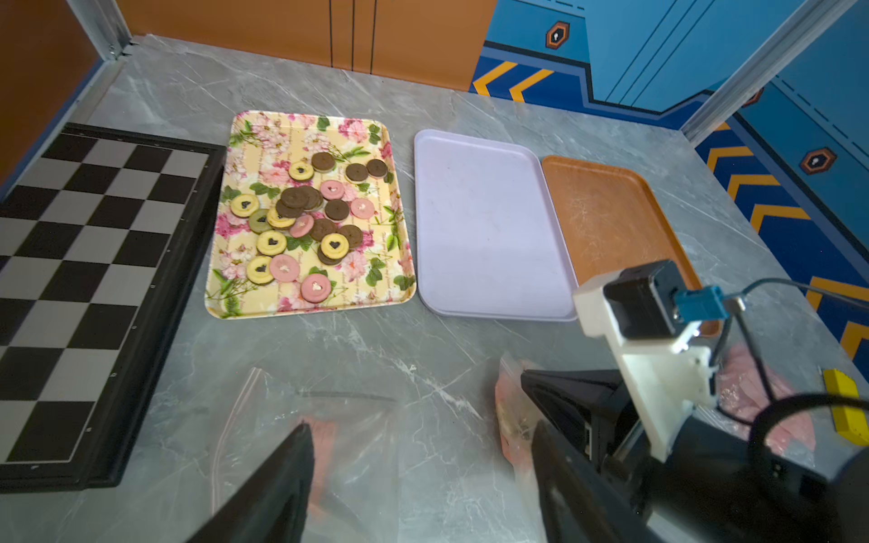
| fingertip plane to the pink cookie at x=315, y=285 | 22 centimetres |
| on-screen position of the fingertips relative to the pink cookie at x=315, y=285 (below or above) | below |
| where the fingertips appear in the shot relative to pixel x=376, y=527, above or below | above |
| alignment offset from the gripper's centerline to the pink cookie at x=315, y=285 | left 12 centimetres, down 8 centimetres |
